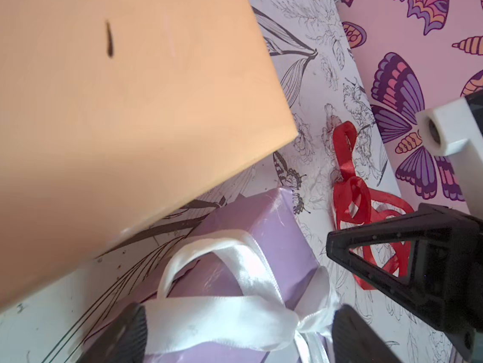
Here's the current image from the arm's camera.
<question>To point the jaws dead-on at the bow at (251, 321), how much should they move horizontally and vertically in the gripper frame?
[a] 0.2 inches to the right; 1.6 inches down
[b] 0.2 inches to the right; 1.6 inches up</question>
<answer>a</answer>
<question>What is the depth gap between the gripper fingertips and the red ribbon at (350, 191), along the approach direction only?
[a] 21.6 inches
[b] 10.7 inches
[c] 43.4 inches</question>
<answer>b</answer>
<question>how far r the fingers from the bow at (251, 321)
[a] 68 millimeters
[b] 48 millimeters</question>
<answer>b</answer>
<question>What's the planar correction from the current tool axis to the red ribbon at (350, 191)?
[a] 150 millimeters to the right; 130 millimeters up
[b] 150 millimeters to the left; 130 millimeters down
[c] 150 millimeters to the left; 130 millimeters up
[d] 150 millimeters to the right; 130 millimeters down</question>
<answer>d</answer>
